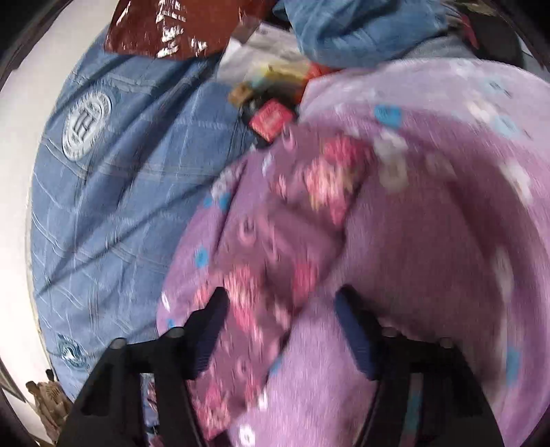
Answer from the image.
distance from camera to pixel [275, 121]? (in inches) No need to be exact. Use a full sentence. Along the camera's viewing axis, pixel [275, 121] is 10 inches out.
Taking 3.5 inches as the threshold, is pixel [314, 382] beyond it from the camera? Yes.
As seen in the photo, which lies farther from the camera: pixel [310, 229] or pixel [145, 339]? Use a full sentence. Seen from the camera, of pixel [310, 229] and pixel [145, 339] the further one is pixel [145, 339].
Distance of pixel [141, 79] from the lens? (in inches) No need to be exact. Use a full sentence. Looking through the camera, pixel [141, 79] is about 9 inches away.
